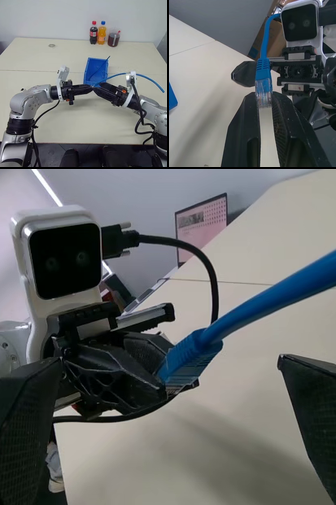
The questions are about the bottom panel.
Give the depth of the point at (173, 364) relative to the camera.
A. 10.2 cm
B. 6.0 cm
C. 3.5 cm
A
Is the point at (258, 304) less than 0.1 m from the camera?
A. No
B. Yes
B
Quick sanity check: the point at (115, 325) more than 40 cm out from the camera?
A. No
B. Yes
A
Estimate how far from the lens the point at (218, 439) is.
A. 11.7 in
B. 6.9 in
A
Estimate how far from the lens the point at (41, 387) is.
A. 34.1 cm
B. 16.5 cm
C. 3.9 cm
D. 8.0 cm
D
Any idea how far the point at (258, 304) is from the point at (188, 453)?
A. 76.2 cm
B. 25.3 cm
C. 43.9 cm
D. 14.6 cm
B
